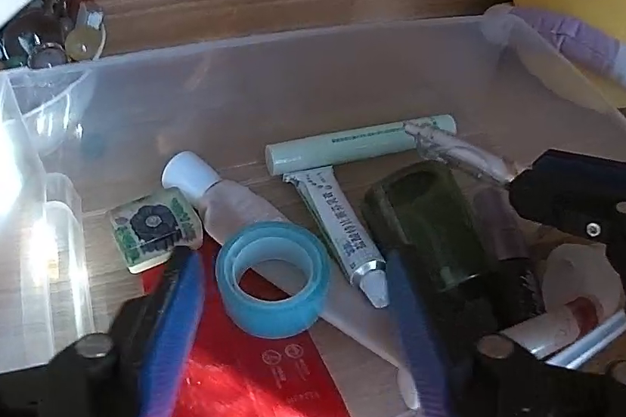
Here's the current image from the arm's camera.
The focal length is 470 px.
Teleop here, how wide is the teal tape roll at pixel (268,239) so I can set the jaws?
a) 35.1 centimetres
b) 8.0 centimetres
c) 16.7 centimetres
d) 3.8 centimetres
d
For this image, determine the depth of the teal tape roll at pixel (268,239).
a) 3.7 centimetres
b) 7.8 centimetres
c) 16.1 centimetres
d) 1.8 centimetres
c
